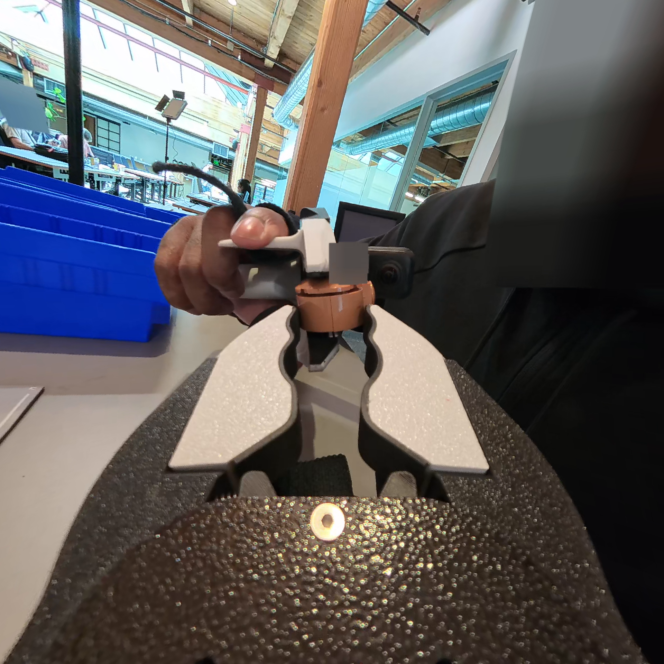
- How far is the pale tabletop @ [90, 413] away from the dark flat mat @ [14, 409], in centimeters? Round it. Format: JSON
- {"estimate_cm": 4}
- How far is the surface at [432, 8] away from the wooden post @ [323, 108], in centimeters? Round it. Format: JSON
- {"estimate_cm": 251}
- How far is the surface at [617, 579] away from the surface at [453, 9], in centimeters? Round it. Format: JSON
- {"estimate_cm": 387}
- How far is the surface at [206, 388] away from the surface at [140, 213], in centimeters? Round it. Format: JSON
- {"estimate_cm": 78}
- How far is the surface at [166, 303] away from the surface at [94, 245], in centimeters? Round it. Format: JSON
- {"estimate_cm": 7}
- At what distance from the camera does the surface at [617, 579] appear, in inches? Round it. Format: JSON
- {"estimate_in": 6}
